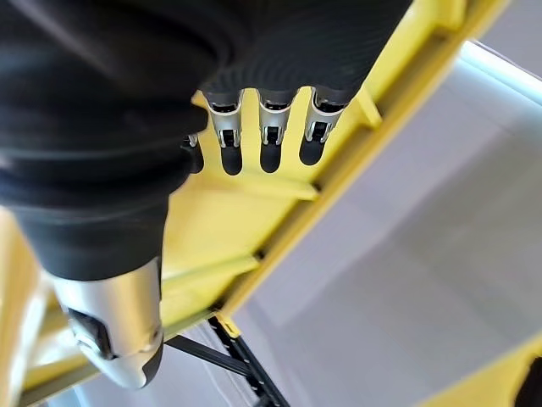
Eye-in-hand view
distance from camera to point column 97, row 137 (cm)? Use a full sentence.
Along the camera's viewing axis, point column 97, row 137 is 4.4 cm out.
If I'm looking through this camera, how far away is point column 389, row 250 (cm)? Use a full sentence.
The distance between the lens and point column 389, row 250 is 70.1 cm.
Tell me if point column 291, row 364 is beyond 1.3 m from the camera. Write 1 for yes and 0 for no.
0
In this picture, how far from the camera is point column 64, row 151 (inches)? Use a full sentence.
From the lens, point column 64, row 151 is about 1.7 in away.
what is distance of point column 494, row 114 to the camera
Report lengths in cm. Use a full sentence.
The estimated depth of point column 494, row 114 from the camera is 61.1 cm.
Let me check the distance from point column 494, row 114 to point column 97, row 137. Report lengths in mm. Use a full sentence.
The distance from point column 494, row 114 to point column 97, row 137 is 834 mm.
